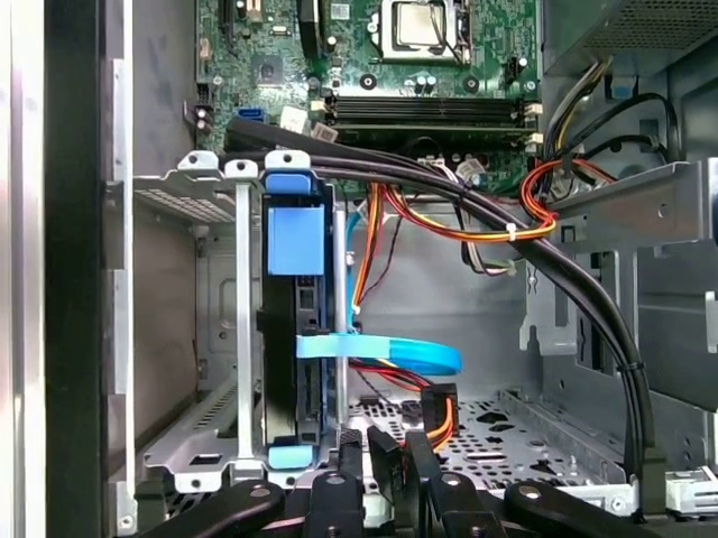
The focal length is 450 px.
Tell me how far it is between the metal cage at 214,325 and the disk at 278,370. Looks like 16.1 centimetres.
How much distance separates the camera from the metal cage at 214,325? Estimated at 31.7 centimetres.
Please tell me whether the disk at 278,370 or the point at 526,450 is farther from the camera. The farther one is the point at 526,450.
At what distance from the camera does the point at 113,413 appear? Around 15.6 centimetres.
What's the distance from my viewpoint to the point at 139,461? Roughly 16.5 centimetres from the viewpoint.
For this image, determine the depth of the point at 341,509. Roughly 9.3 centimetres.
